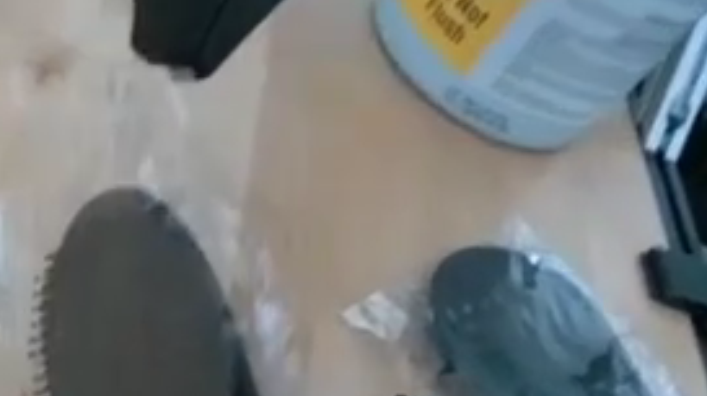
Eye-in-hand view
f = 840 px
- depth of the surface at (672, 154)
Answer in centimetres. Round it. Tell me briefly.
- About 43 centimeters.
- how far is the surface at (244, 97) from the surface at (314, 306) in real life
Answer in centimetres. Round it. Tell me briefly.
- Around 9 centimeters.
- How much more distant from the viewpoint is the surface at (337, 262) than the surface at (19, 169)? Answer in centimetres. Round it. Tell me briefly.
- Around 4 centimeters deeper.
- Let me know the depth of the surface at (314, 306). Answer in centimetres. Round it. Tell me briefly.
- Roughly 25 centimeters.
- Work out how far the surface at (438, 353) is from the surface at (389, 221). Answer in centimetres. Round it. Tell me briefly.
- Looks like 5 centimeters.
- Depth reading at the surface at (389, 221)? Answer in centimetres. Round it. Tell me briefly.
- Looks like 30 centimeters.
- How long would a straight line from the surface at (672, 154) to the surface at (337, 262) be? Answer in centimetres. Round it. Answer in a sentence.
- It comes to 22 centimeters.
